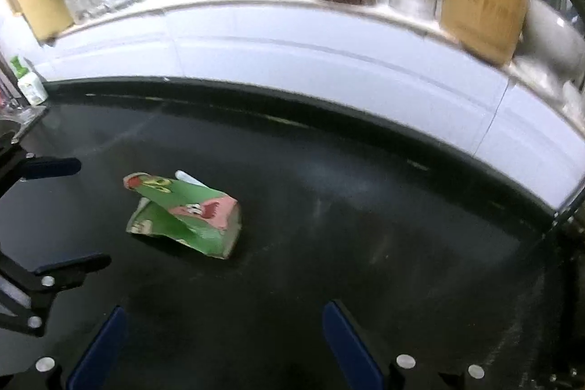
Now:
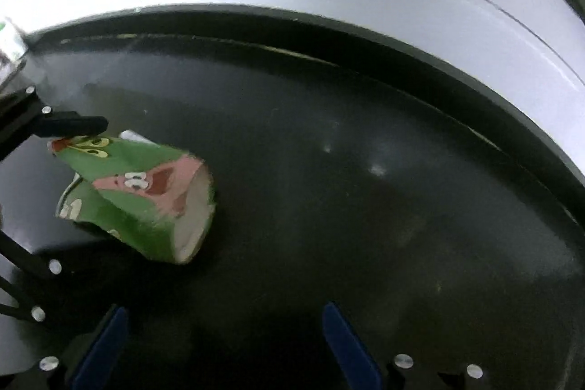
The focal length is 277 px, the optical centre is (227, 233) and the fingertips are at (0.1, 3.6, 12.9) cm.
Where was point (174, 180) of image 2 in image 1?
[219, 209]
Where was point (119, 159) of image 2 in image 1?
[180, 195]
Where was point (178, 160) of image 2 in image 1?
[221, 198]
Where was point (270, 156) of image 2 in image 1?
[276, 193]
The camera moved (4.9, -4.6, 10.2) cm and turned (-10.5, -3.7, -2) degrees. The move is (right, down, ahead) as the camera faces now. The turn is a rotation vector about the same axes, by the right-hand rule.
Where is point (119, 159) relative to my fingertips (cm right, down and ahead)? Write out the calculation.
Match in image 1: (180, 195)
Lens distortion: too large to triangulate
Estimated depth ≈ 15.8 cm
Right of the camera ≈ -6.7 cm
Down from the camera ≈ -4.6 cm
From the fingertips = (right, down, depth) - fingertips = (-6.7, -4.6, 15.8) - (0.1, 3.6, 12.9) = (-6.8, -8.2, 2.9) cm
If I closed now, would that point be between the fingertips? no
